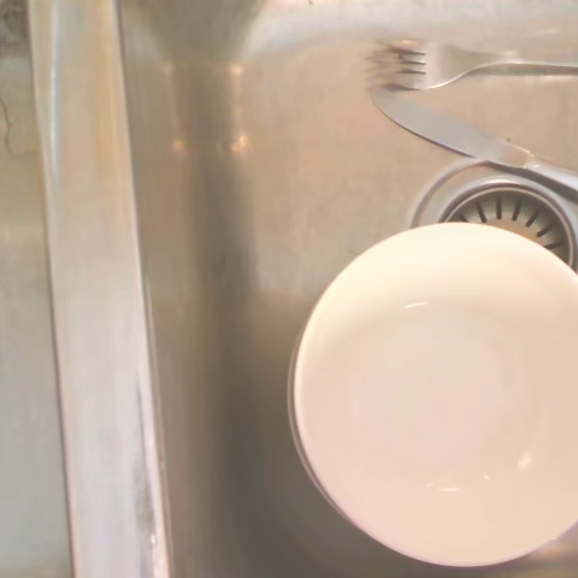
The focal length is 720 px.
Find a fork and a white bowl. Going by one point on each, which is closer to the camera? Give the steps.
Fork: at (506, 59), depth ≈ 45.5 cm
White bowl: at (456, 393), depth ≈ 36.7 cm
Compare the depths: 36.7 < 45.5
Closer: white bowl
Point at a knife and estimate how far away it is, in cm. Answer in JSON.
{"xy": [530, 163], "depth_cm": 45.2}
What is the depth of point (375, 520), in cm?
33.4
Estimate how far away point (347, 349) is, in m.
0.354
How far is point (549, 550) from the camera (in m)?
0.436
